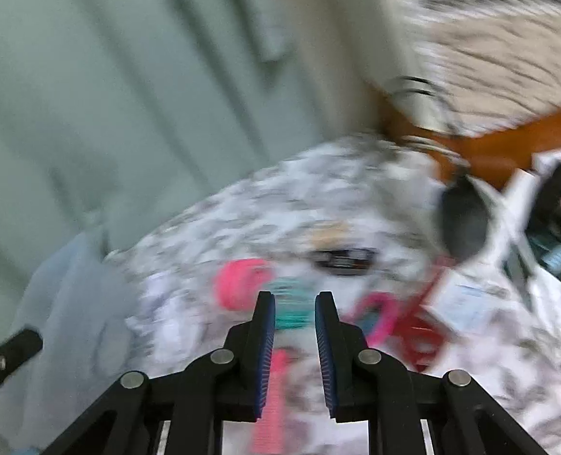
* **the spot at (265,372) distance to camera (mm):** 80
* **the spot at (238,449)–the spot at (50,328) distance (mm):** 229
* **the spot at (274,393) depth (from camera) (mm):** 246
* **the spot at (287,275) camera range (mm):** 352
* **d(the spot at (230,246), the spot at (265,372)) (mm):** 365
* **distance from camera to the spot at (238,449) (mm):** 226
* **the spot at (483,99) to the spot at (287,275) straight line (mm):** 304
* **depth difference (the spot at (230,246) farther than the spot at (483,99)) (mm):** 201
